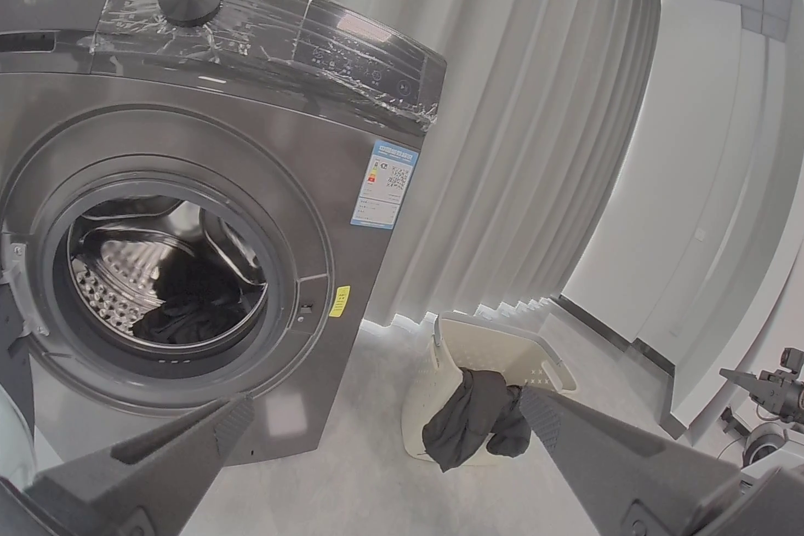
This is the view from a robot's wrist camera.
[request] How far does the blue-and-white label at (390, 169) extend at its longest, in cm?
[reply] 11.0
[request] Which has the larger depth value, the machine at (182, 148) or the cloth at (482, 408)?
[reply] cloth
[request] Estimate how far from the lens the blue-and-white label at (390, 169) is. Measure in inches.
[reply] 13.7
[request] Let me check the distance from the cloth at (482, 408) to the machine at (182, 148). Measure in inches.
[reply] 24.8
